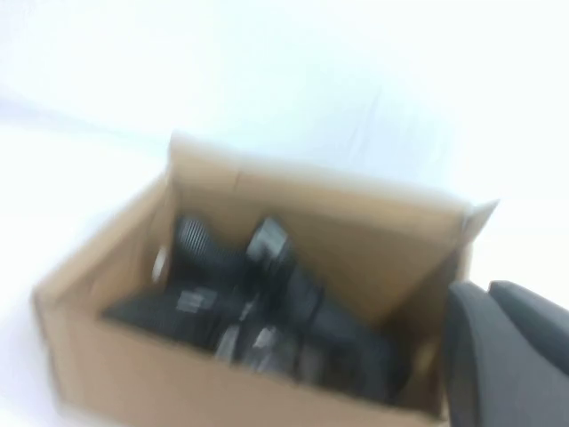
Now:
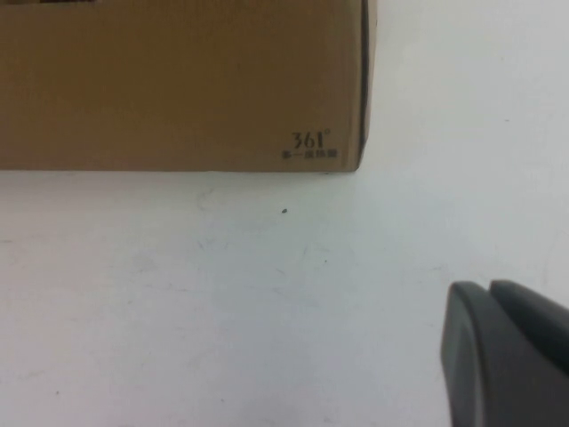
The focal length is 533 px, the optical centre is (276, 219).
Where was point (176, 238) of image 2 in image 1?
out of view
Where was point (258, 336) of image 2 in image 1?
out of view
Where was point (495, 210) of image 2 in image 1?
out of view
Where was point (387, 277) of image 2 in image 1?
out of view
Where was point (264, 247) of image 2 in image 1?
out of view
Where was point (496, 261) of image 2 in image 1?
out of view
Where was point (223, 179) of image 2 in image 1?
out of view
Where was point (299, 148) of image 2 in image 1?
out of view
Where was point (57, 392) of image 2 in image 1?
out of view
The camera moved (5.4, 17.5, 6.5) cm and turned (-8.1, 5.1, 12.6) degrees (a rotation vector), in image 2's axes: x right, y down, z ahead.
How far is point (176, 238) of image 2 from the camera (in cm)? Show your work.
In image 1: out of view, so can't triangulate
Estimated depth ≈ 33.7 cm
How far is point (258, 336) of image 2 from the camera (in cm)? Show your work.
In image 1: out of view, so can't triangulate
Estimated depth ≈ 27.5 cm
